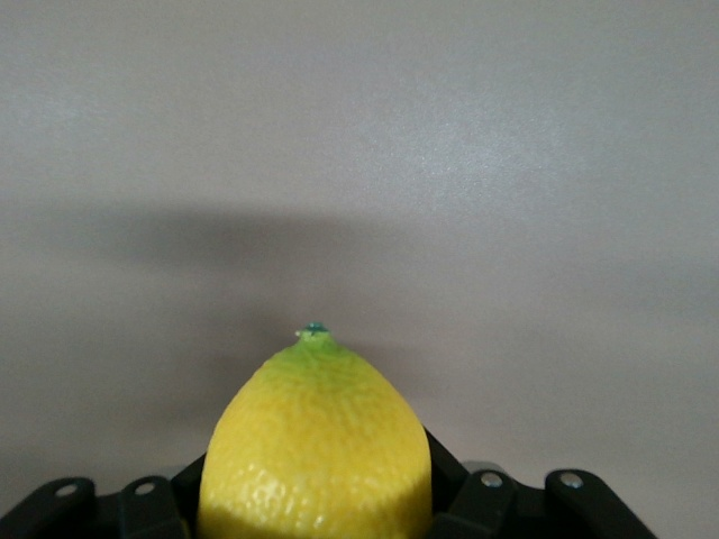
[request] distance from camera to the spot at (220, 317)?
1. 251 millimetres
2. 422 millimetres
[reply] 1
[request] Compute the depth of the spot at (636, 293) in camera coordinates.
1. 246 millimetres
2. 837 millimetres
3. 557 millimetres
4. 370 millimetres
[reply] 1
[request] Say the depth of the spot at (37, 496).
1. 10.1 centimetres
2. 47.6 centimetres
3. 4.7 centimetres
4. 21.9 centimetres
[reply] 1
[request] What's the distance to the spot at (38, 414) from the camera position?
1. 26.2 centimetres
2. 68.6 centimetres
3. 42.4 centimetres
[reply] 1
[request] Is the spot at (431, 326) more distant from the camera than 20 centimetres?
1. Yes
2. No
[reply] 1
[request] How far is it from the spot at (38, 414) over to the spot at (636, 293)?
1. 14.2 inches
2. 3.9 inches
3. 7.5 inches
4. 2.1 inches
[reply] 1
